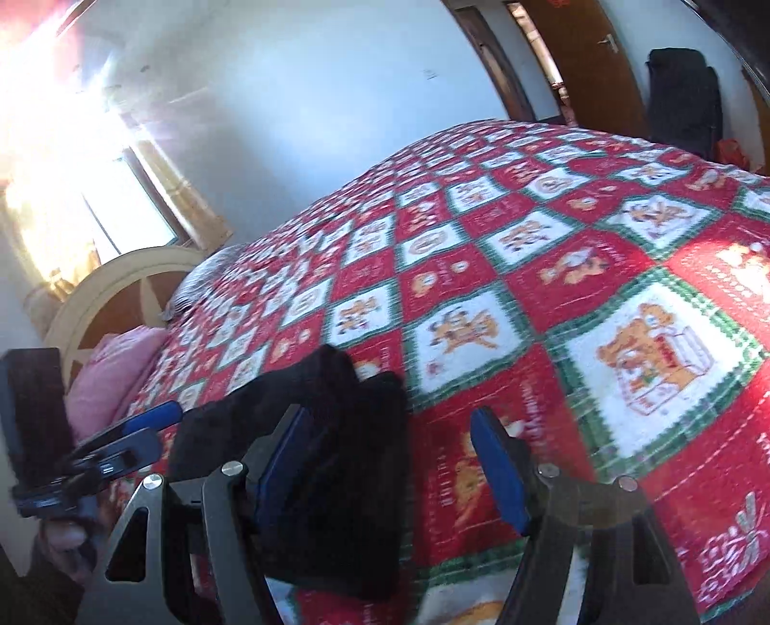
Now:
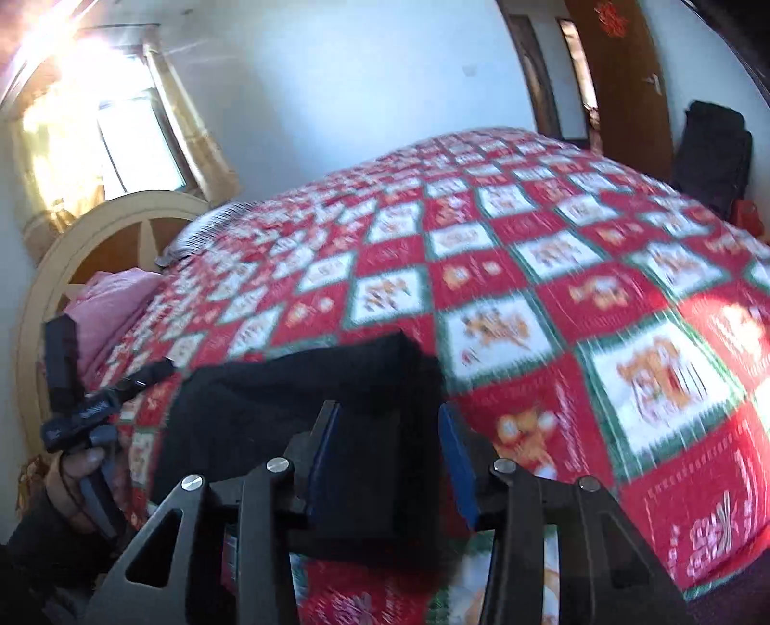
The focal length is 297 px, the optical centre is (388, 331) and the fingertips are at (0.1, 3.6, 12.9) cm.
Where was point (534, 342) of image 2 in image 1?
[502, 338]
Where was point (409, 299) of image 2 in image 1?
[378, 316]
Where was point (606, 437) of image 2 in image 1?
[586, 441]
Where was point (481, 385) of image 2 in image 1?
[445, 396]
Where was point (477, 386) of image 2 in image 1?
[442, 399]
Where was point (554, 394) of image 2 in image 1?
[524, 396]
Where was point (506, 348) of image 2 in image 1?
[473, 350]
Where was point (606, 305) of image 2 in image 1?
[579, 279]
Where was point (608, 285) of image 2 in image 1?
[581, 257]
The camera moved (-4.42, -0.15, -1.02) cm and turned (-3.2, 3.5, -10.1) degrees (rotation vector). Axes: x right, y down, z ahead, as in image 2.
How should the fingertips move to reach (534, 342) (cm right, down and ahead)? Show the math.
In image 1: (502, 338)
Lens distortion: too large to triangulate
Depth by eye ≈ 19.3 cm
Right of the camera ≈ 10.5 cm
Down from the camera ≈ 0.8 cm
From the fingertips = (right, down, depth) - fingertips = (10.5, 0.8, 19.3) - (0.1, 3.6, 12.9) = (10.4, -2.8, 6.4) cm
Would the fingertips close on that exact spot? no
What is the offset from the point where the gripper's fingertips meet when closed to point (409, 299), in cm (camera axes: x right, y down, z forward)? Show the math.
In image 1: (378, 316)
Lens distortion: small
With the camera's turn undone = (378, 316) rotated by (3.2, -3.5, 10.1) degrees = (364, 296)
Disparity in x = 364 - 409 = -45 px
Pixels from centre = 364 - 388 = -24 px
Depth = (focal length × move right - pixels from centre × move ahead) / disparity = (297 × (-4.42) - (-24) × (-1.02)) / (-45) = (-1312.74 - 24.48) / (-45) = -1337.22 / (-45) = 29.7 cm
Right of the camera = (x - centre x) × depth / focal length = (409 - 388) × 29.7 / 297 = 2.1 cm
Down from the camera = (y - centre y) × depth / focal length = (299 - 331) × 29.7 / 297 = -3.2 cm
From the fingertips = (right, down, depth) - fingertips = (2.1, -3.2, 29.7) - (0.1, 3.6, 12.9) = (2.0, -6.8, 16.8) cm
Would the fingertips close on that exact spot? no
